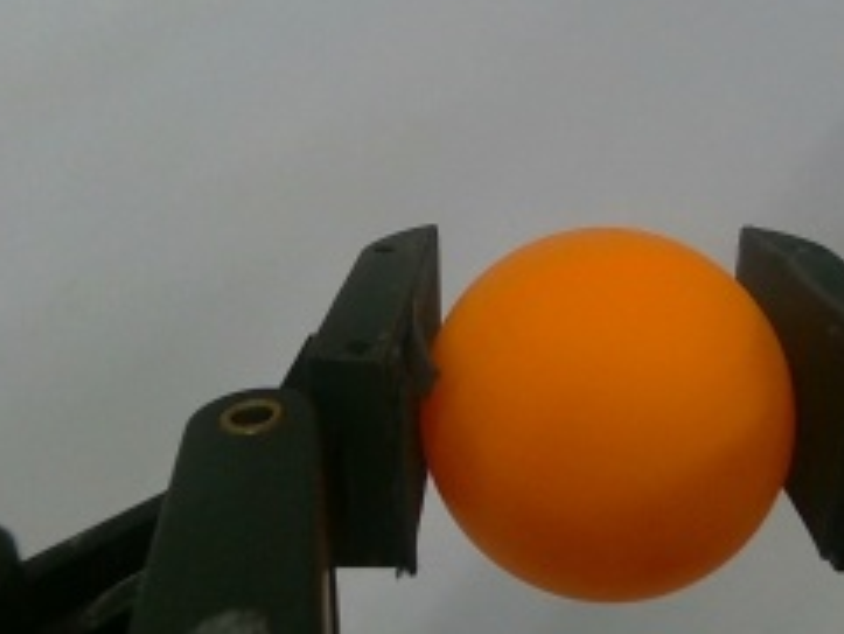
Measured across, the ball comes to 41 mm.
